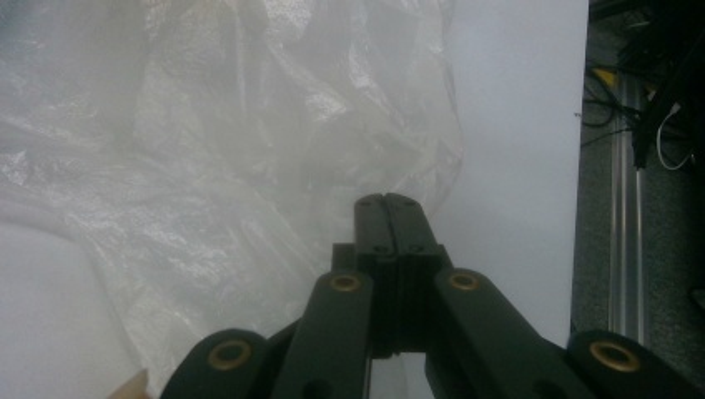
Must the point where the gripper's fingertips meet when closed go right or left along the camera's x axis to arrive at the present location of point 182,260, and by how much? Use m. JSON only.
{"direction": "left", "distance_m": 0.065}

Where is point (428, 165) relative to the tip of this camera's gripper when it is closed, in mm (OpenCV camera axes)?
(26, -22, 52)

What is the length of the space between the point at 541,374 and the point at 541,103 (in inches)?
6.93

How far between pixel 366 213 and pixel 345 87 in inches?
3.54

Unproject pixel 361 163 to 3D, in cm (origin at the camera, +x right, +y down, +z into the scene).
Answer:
(0.4, -1.6, 15.9)

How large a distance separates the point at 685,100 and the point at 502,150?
128.9 cm

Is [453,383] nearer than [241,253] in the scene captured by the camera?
Yes

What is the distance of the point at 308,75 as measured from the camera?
0.171 m

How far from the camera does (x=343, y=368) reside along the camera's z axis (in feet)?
0.166

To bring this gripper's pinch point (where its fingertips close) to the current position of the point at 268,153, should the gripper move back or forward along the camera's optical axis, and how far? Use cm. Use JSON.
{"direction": "forward", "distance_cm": 4.5}

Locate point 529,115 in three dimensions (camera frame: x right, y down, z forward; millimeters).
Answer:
(92, -43, 186)

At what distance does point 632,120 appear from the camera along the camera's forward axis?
109.2 cm

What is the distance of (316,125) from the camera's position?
0.532ft

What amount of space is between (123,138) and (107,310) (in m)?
0.068

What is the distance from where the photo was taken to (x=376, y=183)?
6.21 inches

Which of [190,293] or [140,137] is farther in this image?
[140,137]

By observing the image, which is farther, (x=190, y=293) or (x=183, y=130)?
(x=183, y=130)

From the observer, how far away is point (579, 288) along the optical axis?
881 millimetres

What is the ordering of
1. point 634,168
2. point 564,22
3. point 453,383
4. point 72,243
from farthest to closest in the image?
point 634,168 → point 564,22 → point 72,243 → point 453,383

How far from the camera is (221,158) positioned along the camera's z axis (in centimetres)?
15.2

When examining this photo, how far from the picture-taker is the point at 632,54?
45.42 inches

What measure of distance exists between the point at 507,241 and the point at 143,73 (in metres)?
0.181

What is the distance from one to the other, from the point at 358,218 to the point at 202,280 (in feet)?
0.189

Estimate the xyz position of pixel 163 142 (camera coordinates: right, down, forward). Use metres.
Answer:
(-0.078, -0.024, 0.150)

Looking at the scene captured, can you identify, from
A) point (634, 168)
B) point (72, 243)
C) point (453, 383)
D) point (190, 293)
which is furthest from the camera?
point (634, 168)

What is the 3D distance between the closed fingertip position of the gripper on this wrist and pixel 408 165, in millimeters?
56

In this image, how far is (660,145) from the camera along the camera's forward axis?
3.533 ft
